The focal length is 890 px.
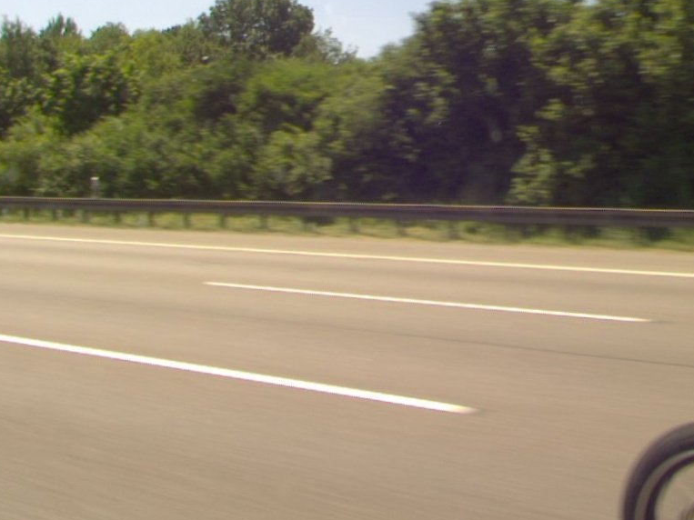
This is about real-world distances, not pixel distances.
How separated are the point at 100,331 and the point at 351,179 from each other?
19.0 metres

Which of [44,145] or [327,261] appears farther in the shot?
[44,145]

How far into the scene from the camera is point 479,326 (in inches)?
335

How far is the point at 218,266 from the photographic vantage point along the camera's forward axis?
46.2ft

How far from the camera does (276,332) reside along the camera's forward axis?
8.41 meters

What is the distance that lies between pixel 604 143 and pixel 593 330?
51.8ft

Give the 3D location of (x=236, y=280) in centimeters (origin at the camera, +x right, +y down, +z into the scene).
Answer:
(-148, 24, 1234)

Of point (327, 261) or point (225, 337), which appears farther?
point (327, 261)

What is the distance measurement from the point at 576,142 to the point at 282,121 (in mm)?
11202

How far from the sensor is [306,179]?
27552 mm

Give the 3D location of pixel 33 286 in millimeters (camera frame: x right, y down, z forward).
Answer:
(-4011, 305, 11951)

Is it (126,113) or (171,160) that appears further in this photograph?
(126,113)

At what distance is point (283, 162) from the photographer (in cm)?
2792

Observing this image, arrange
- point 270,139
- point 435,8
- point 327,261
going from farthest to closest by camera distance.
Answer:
point 270,139 → point 435,8 → point 327,261

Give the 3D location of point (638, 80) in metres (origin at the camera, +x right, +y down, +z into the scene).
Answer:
(7.44, -4.38, 21.94)

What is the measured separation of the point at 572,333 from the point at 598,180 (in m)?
15.3

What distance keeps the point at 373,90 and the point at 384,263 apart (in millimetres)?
14820

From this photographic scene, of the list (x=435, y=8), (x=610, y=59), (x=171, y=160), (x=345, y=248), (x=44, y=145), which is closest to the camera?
(x=345, y=248)

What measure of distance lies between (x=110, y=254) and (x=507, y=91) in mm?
12713

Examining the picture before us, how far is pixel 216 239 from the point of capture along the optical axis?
63.8 feet

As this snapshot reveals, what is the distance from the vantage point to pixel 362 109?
2744cm

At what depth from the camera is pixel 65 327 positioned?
29.2 ft

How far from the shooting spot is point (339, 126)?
27902mm
